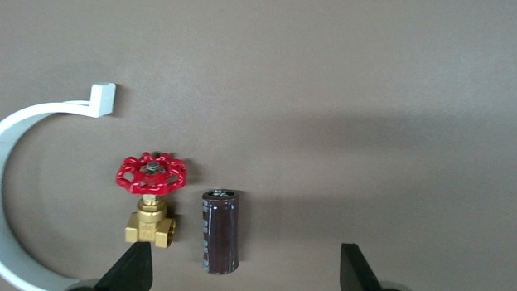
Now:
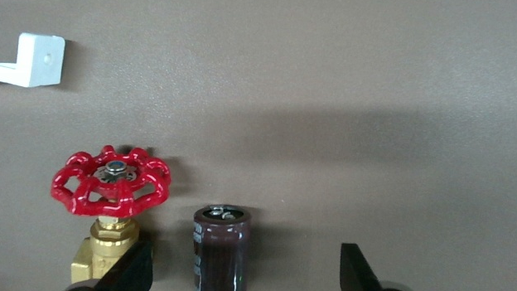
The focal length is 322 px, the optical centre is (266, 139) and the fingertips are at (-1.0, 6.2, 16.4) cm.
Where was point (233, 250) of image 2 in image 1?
[228, 216]
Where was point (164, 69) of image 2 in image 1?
[179, 100]
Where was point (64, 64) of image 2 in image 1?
[114, 100]
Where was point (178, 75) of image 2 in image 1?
[189, 104]
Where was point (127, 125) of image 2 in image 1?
[156, 138]
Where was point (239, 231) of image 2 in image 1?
[231, 204]
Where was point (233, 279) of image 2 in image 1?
[228, 235]
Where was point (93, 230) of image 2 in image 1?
[139, 206]
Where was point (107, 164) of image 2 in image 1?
[147, 164]
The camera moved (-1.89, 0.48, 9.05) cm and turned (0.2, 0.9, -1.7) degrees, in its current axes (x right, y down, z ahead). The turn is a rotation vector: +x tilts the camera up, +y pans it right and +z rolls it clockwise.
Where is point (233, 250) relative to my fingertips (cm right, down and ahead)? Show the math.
Same point in image 1: (228, 216)
Lens distortion: small
Without the rotation = (228, 216) rotated by (-0.2, -0.9, 1.7) degrees = (221, 216)
Shift in y = 216 - 250 = -34 px
Pixels from centre = 216 - 139 = 77 px
Depth = (focal length * move down - pixels from centre * move ahead) / shift = (322 * 0.48 - 77 * 9.05) / (-34) = (154.56 - 696.85) / (-34) = -542.29 / (-34) = 15.9 cm
Right of the camera = (x - centre x) * depth / focal length = (233 - 266) * 15.9 / 322 = -1.6 cm
Down from the camera = (y - centre y) * depth / focal length = (250 - 139) * 15.9 / 322 = 5.5 cm
Offset = (right, down, depth) - fingertips = (-1.6, 5.5, 15.9) - (-1.0, 6.2, 16.4) = (-0.6, -0.7, -0.5) cm
Between the fingers? yes
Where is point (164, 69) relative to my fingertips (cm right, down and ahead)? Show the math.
Same point in image 1: (179, 100)
Lens distortion: small
Without the rotation = (179, 100) rotated by (-0.2, -0.9, 1.7) degrees = (175, 98)
Shift in y = 98 - 69 = 29 px
Pixels from centre = 98 - 139 = -41 px
Depth = (focal length * move down - pixels from centre * move ahead) / shift = (322 * 0.48 - (-41) * 9.05) / 29 = (154.56 - (-371.05)) / 29 = 525.61 / 29 = 18.1 cm
Right of the camera = (x - centre x) * depth / focal length = (164 - 266) * 18.1 / 322 = -5.7 cm
Down from the camera = (y - centre y) * depth / focal length = (69 - 139) * 18.1 / 322 = -3.9 cm
Offset = (right, down, depth) - fingertips = (-5.7, -3.9, 18.1) - (-1.0, 6.2, 16.4) = (-4.7, -10.1, 1.7) cm
Between the fingers? no
